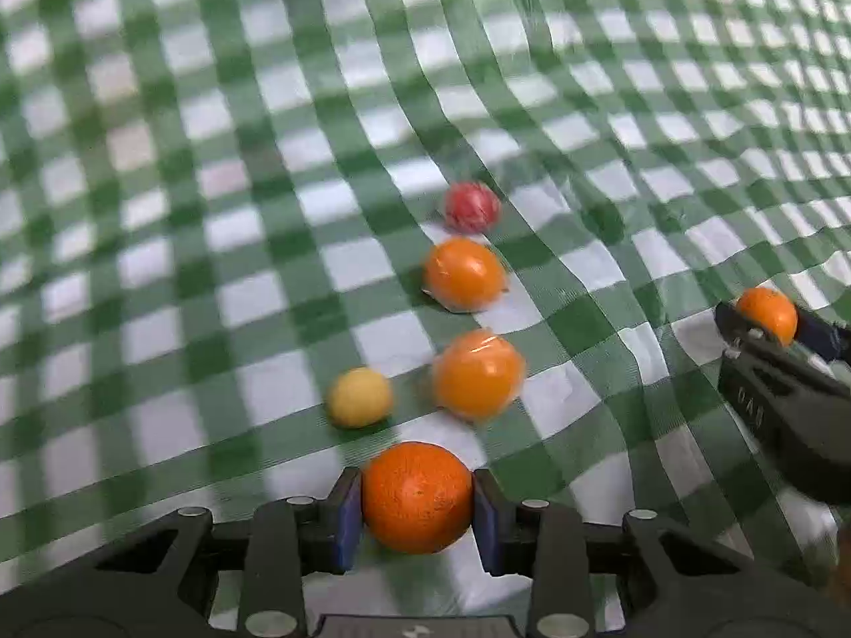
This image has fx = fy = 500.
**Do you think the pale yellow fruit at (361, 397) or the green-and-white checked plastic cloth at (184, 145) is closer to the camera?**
pale yellow fruit

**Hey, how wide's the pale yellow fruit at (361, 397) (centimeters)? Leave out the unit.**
3.0

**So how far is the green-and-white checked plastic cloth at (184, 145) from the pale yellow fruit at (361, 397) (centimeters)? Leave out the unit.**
25.0

